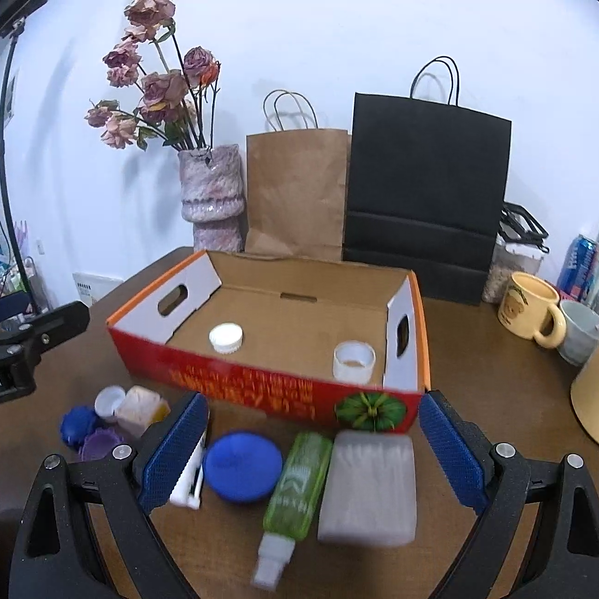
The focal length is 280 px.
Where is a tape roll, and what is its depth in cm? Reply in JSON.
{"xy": [355, 358], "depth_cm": 30.6}
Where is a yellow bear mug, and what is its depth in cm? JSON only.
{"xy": [529, 306], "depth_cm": 33.7}
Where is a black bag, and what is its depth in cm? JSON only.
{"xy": [429, 165], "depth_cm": 35.8}
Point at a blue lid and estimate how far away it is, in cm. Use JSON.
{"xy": [242, 466], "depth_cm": 19.5}
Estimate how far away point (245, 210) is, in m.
0.571
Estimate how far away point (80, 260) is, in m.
0.852
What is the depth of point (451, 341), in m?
0.359
